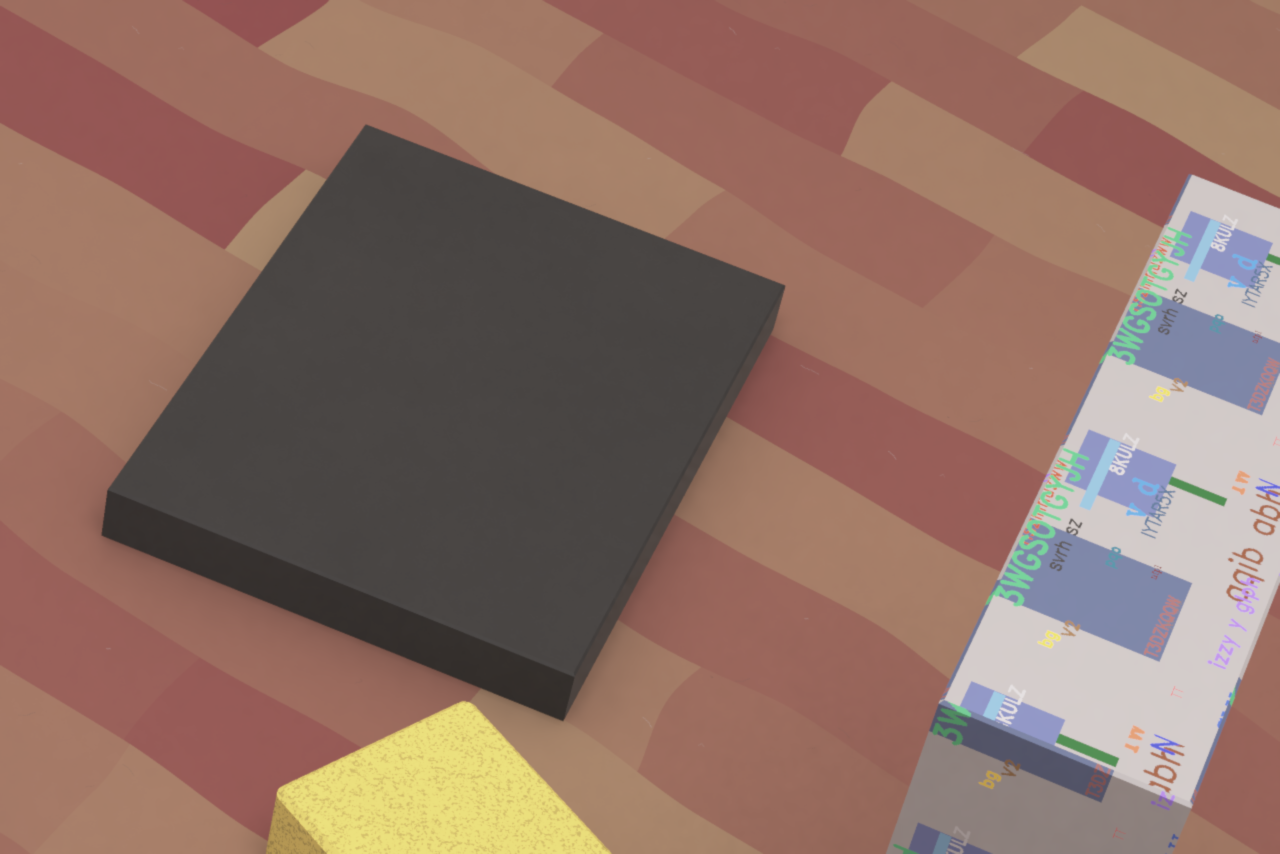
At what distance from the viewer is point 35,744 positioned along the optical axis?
3.757 feet

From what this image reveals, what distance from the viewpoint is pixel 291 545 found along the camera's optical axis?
1.19 m

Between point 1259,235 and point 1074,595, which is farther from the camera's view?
point 1259,235

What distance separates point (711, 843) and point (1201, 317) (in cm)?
30.7

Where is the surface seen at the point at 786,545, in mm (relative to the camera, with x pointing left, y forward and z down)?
(-46, 1260, 37)

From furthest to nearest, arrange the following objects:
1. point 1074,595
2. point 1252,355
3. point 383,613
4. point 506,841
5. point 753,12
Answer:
point 753,12 > point 383,613 > point 506,841 > point 1252,355 > point 1074,595

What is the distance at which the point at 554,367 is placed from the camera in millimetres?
1268

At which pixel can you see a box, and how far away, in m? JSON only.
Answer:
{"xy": [449, 420], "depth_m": 1.242}

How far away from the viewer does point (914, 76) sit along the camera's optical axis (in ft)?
4.74

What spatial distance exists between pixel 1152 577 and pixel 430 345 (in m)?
0.45

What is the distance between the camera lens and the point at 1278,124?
1.47m

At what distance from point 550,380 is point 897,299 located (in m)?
0.15

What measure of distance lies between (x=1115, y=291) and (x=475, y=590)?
299 mm

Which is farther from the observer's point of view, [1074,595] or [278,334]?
[278,334]

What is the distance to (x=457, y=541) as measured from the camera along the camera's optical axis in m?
1.20

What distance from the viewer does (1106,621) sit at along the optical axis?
2.754ft

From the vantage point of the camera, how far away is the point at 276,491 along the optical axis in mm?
1206

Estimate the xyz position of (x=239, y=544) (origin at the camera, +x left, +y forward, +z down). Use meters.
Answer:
(0.118, 1.189, 0.035)
